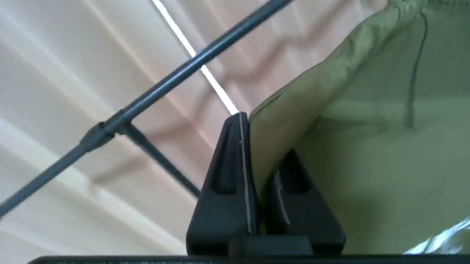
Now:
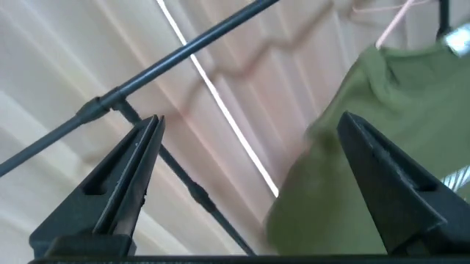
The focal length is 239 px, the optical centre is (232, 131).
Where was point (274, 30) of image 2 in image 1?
[288, 27]
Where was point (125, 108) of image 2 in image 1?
[132, 131]
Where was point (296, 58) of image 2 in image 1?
[313, 55]
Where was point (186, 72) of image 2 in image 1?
[195, 83]
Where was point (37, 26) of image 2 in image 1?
[33, 48]
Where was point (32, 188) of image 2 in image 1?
[47, 211]
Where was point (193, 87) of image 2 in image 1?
[203, 97]
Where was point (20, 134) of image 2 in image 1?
[29, 160]
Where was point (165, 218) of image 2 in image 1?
[183, 228]
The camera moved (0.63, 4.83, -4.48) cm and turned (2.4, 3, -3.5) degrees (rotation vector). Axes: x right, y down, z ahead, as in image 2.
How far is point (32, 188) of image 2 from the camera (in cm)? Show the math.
Match in image 1: (47, 211)
Lens distortion: small
With the camera's turn undone = (47, 211) rotated by (-2.4, -3, 3.5) degrees = (18, 214)
Parallax in y = 214 − 188 = 26 px
Pixels from centre = 214 − 131 = 83 px
Depth = (focal length × move down − pixels from centre × move ahead) ÷ parallax = (239 × 4.83 − 83 × (-4.48)) ÷ 26 = (1154.37 − (-371.84)) ÷ 26 = 1526.21 ÷ 26 = 58.7 cm
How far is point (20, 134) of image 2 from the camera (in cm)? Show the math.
Match in image 1: (29, 160)
Lens distortion: small
With the camera's turn undone = (29, 160) rotated by (-2.4, -3, 3.5) degrees = (3, 158)
Parallax in y = 158 − 134 = 24 px
Pixels from centre = 158 − 131 = 27 px
Depth = (focal length × move down − pixels from centre × move ahead) ÷ parallax = (239 × 4.83 − 27 × (-4.48)) ÷ 24 = (1154.37 − (-120.96)) ÷ 24 = 1275.33 ÷ 24 = 53.1 cm
